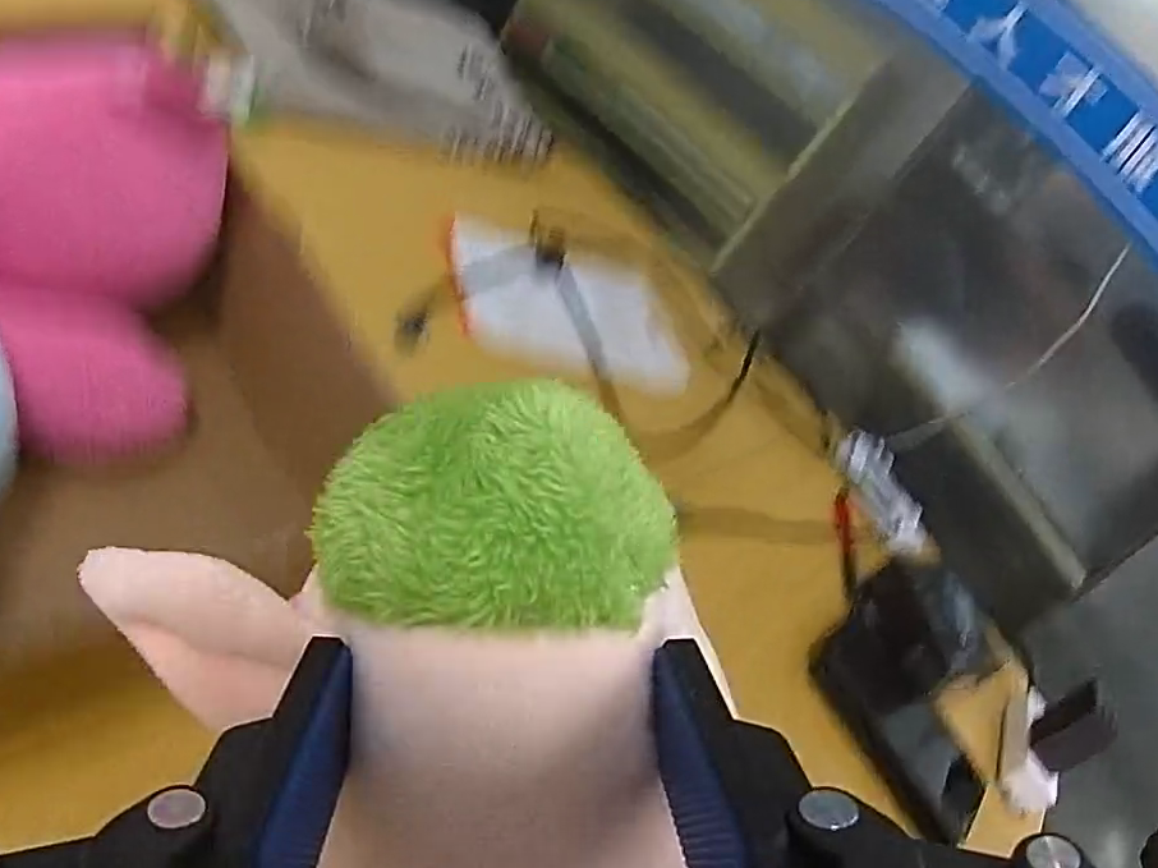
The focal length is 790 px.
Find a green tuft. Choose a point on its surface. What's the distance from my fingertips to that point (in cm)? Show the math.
Where the fingertips would meet: at (499, 646), depth ≈ 13.1 cm
Green tuft: at (499, 508), depth ≈ 10.6 cm
Forward = object depth - fingertip depth = 10.6 - 13.1 = -2.5 cm
Right of the fingertips ≈ 0.0 cm
Down from the fingertips ≈ -2.6 cm
Total distance = √(forward² + right² + down²) = √((-2.5)² + 0.0² + (-2.6)²) = 3.6 cm
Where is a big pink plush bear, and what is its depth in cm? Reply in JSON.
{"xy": [81, 207], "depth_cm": 25.3}
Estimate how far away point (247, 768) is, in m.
0.080
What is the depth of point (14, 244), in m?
0.244
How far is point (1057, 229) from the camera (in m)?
0.536
